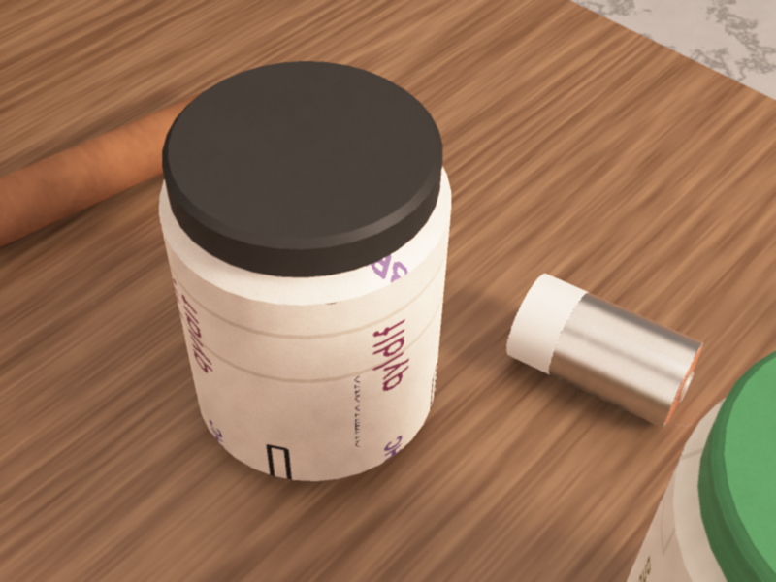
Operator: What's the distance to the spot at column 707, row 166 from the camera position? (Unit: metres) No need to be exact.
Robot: Relative to the camera, the spot at column 707, row 166 sits at a depth of 0.46 metres.
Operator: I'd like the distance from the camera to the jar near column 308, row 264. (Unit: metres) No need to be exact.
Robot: Looking through the camera, the jar near column 308, row 264 is about 0.27 metres away.
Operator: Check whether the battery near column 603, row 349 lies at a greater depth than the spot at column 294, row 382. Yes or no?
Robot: Yes
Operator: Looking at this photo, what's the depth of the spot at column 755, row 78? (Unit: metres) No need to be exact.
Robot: The camera's distance to the spot at column 755, row 78 comes out to 2.00 metres.
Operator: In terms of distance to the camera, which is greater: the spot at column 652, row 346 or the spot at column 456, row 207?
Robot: From the camera's viewpoint, the farther of the spot at column 652, row 346 and the spot at column 456, row 207 is the spot at column 456, row 207.
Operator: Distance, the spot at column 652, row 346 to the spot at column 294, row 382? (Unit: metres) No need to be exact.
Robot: A straight line from the spot at column 652, row 346 to the spot at column 294, row 382 would be 0.13 metres long.
